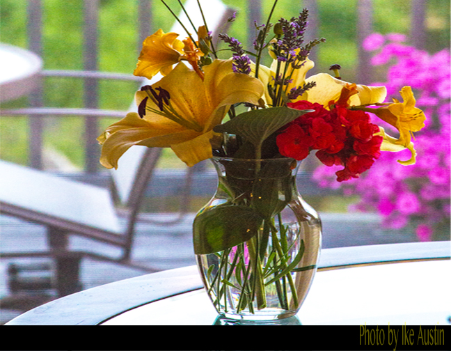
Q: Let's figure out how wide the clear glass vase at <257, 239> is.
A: 14.7 cm
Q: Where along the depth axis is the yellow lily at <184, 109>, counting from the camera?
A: 103.0 cm
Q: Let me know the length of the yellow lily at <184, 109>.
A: 19.8 cm
